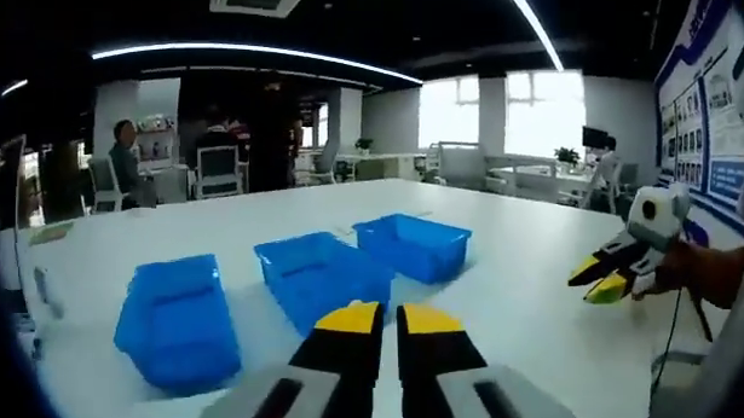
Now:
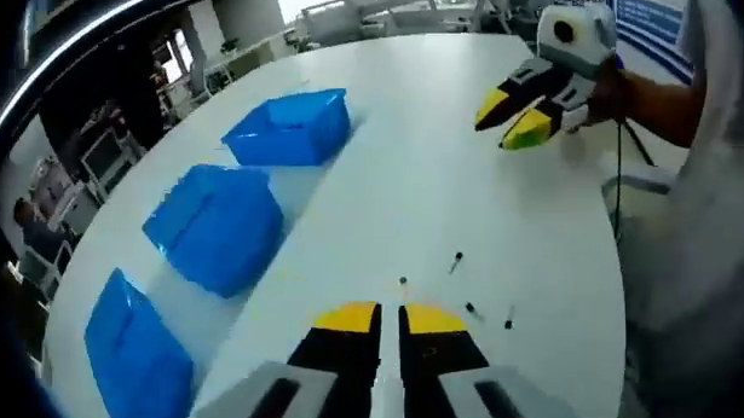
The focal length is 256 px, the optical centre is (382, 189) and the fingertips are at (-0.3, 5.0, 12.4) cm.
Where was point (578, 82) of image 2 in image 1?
[652, 254]
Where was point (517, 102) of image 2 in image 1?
[603, 267]
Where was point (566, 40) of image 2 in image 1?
[649, 217]
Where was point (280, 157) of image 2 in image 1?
[398, 264]
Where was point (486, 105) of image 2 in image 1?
[581, 267]
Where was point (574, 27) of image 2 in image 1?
[656, 205]
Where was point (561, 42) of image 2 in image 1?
[646, 219]
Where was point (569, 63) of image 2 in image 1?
[648, 238]
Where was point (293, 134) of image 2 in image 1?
[414, 252]
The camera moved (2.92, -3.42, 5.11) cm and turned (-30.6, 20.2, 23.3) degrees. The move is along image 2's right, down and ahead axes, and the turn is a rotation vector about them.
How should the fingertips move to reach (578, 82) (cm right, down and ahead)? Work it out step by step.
Same point in image 1: (652, 254)
Lens distortion: too large to triangulate
Depth by eye ≈ 17.6 cm
Right of the camera ≈ 18.9 cm
Down from the camera ≈ -10.4 cm
From the fingertips = (right, down, depth) - fingertips = (18.9, -10.4, 17.6) - (-0.3, 5.0, 12.4) = (19.2, -15.4, 5.2) cm
Would closing now pinch that exact spot? no
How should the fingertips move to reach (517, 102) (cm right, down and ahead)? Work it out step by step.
Same point in image 1: (603, 267)
Lens distortion: too large to triangulate
Depth by eye ≈ 20.8 cm
Right of the camera ≈ 12.7 cm
Down from the camera ≈ -8.3 cm
From the fingertips = (right, down, depth) - fingertips = (12.7, -8.3, 20.8) - (-0.3, 5.0, 12.4) = (13.0, -13.3, 8.4) cm
Would closing now pinch that exact spot? no
